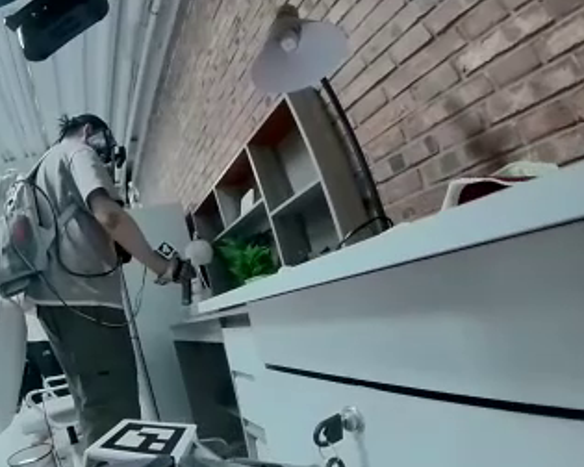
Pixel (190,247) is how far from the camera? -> 126.6 cm
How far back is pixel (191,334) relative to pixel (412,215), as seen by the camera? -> 18.0 cm
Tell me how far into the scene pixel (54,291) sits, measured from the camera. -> 56.7 cm
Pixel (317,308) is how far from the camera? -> 24.1 cm
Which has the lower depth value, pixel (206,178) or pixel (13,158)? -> pixel (206,178)
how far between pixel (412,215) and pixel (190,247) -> 92.3 cm
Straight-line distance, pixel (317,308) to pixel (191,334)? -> 85.2 cm
